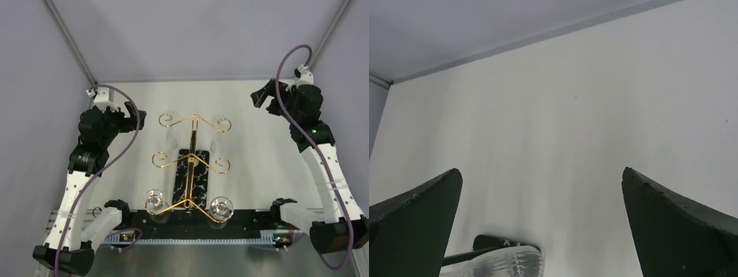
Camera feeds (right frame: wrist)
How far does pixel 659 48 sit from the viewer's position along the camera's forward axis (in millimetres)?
490

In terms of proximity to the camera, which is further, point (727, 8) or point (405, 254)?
point (727, 8)

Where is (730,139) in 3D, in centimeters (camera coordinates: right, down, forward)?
(25.6, 0.2, 39.4)

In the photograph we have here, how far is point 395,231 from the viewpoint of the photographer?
3.25 inches

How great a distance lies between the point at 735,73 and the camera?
420 millimetres

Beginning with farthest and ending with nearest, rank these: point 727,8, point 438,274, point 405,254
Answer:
point 727,8, point 438,274, point 405,254

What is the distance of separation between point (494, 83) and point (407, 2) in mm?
254

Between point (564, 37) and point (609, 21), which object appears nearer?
point (609, 21)

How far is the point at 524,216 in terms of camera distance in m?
0.502

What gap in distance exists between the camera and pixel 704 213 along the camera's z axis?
0.088 metres

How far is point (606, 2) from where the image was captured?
556 millimetres

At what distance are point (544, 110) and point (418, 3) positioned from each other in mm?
370

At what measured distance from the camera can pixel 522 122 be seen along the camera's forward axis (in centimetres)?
57.4

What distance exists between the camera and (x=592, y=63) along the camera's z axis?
0.543 meters

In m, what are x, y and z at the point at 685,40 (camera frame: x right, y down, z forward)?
(0.230, -0.170, 0.472)

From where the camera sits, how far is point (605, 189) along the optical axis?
1.480 ft

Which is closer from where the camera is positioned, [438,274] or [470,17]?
[438,274]

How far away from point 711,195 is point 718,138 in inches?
3.33

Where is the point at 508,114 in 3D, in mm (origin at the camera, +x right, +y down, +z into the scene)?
(-100, -53, 600)

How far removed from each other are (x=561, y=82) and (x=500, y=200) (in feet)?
0.885

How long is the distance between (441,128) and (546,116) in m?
0.303

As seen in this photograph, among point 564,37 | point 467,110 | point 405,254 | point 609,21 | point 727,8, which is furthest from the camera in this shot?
point 467,110

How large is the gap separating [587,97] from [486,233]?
12.95 inches
